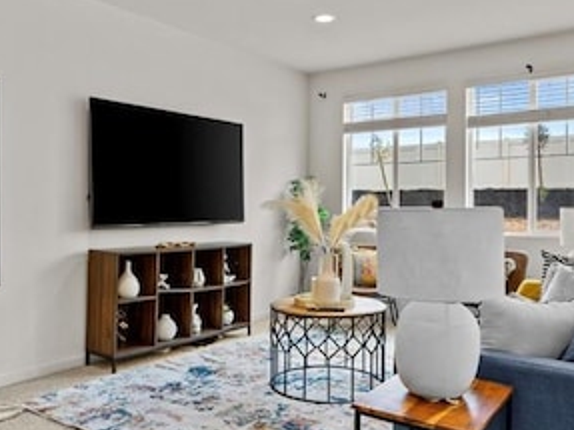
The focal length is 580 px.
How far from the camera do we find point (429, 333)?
178 centimetres

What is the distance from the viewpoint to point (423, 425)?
64.5 inches

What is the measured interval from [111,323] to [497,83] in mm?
3975

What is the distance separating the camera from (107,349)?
4046mm

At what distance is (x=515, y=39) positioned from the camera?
5180 millimetres

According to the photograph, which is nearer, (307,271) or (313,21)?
(313,21)

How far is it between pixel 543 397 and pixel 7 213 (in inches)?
131

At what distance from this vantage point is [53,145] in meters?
4.05

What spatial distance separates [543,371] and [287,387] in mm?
2023

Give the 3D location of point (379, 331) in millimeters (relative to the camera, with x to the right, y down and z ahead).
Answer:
(602, 755, 3780)

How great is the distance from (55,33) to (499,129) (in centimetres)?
388

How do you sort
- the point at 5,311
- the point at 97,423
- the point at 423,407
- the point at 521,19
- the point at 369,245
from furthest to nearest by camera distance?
1. the point at 369,245
2. the point at 521,19
3. the point at 5,311
4. the point at 97,423
5. the point at 423,407

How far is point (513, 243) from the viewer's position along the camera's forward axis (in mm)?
5282

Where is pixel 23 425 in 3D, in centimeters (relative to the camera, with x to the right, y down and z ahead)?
(-138, 110, 307)

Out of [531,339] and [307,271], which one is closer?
[531,339]

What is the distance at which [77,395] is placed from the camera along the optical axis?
350 centimetres

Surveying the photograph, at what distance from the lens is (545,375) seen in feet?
6.16

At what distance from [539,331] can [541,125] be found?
141 inches

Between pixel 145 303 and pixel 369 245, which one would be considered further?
pixel 369 245

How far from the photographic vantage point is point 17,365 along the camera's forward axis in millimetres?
3830

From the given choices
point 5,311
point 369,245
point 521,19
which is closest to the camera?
point 5,311

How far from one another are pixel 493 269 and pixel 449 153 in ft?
13.6

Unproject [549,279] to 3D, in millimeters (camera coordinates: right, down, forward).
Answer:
(1769, 431, 3893)
